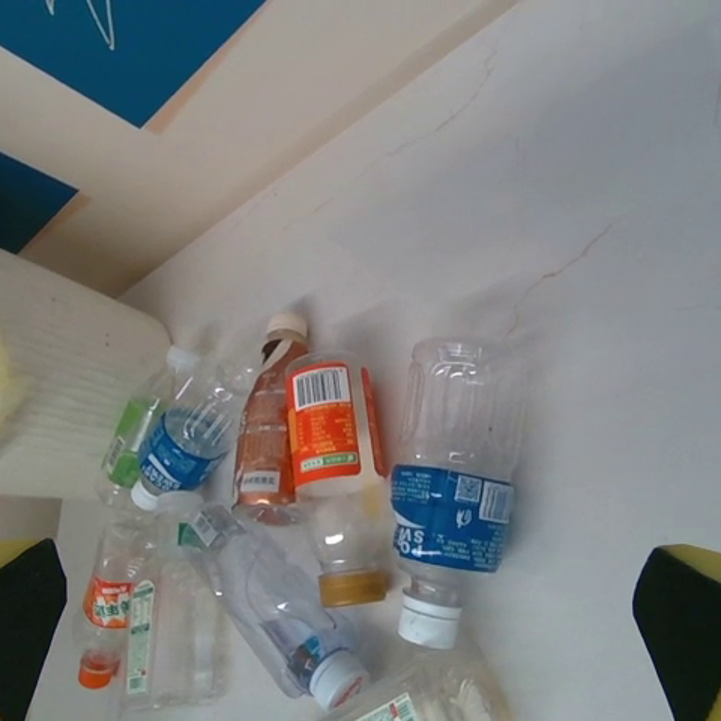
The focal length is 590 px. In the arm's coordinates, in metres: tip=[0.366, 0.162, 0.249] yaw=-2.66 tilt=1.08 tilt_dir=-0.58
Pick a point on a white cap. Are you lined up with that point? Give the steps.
White cap: at (428, 624)
Where the gripper would land if it went straight down: (717, 600)
Offset right in the picture ≈ -0.123 m
Offset up in the picture ≈ -0.010 m
Picture right, in the arm's axes = (cos(yaw), sin(yaw)) = (cos(-2.66), sin(-2.66)) = (-0.886, -0.463)
Picture up, in the arm's axes = (-sin(yaw), cos(yaw)) = (0.463, -0.886)
Move = offset right × picture right + offset up × picture up = -0.123 × (-0.886, -0.463) + (-0.010) × (0.463, -0.886) = (0.104, 0.066) m
Goal = tip + move = (0.366, 0.162) + (0.104, 0.066) = (0.470, 0.228) m
Length of the move = √(0.104² + 0.066²) = 0.123 m
Lined up (within 0.02 m)? 0.123 ≥ 0.02, so no
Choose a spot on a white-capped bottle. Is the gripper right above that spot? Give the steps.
White-capped bottle: at (452, 491)
Where the gripper would land if it went straight down: (717, 600)
Offset right in the picture ≈ -0.094 m
Offset up in the picture ≈ 0.051 m
Picture right, in the arm's axes = (cos(yaw), sin(yaw)) = (cos(-2.66), sin(-2.66)) = (-0.886, -0.463)
Picture up, in the arm's axes = (-sin(yaw), cos(yaw)) = (0.463, -0.886)
Move = offset right × picture right + offset up × picture up = -0.094 × (-0.886, -0.463) + 0.051 × (0.463, -0.886) = (0.107, -0.002) m
Goal = tip + move = (0.366, 0.162) + (0.107, -0.002) = (0.473, 0.160) m
Length of the move = √(0.107² + (-0.002)²) = 0.107 m
Lined up (within 0.02 m)? 0.107 ≥ 0.02, so no
